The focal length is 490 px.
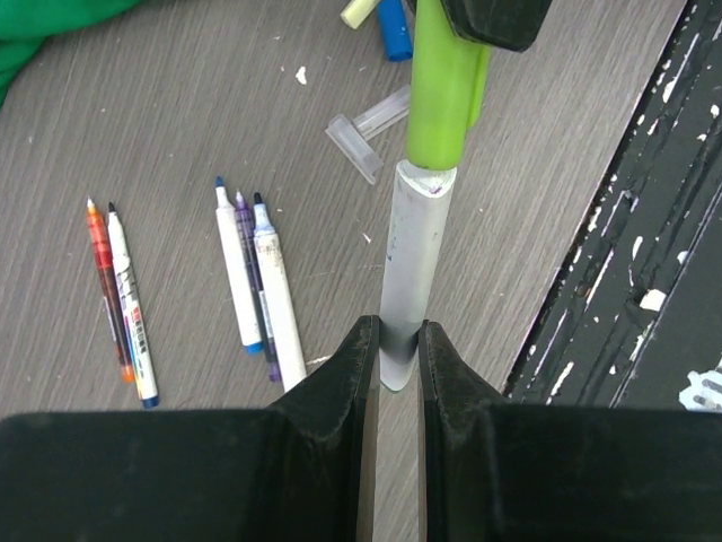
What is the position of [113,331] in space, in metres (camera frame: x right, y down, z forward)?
(-0.158, 0.039, 0.325)

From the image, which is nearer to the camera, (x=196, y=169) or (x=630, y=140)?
(x=630, y=140)

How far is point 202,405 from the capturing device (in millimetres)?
330

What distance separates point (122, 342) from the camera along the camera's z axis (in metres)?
0.326

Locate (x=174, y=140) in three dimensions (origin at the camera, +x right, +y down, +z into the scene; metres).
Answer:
(-0.117, -0.082, 0.316)

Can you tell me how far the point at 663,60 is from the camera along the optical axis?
265mm

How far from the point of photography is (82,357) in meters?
0.340

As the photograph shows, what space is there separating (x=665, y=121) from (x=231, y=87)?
0.852ft

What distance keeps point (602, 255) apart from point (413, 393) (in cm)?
14.4

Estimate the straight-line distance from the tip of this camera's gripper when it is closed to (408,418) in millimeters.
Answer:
177

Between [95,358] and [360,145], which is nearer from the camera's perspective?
[360,145]

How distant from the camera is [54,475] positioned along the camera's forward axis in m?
0.034

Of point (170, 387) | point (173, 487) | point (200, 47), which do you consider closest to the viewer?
point (173, 487)

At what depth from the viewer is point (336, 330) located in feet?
1.018

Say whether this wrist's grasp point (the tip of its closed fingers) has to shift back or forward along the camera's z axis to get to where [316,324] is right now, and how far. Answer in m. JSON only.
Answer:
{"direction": "forward", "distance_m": 0.163}

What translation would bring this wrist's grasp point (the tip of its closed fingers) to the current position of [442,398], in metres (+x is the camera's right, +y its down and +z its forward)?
(0.004, 0.003, -0.065)

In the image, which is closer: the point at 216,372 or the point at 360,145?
the point at 360,145

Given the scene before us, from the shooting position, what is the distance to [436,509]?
0.064 metres

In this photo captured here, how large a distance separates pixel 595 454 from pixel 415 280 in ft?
0.288

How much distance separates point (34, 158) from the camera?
33.3cm

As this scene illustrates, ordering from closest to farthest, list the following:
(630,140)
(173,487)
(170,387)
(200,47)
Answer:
(173,487) → (630,140) → (200,47) → (170,387)

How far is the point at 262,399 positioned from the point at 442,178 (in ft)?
0.848

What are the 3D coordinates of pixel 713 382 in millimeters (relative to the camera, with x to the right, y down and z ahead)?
(211, 67, 272)

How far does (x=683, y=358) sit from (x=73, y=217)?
39.3cm

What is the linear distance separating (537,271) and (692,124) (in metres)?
0.121

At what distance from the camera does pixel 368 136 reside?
11.56 inches

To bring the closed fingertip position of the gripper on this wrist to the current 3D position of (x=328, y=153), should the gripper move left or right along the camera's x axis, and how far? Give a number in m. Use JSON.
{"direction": "left", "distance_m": 0.029}
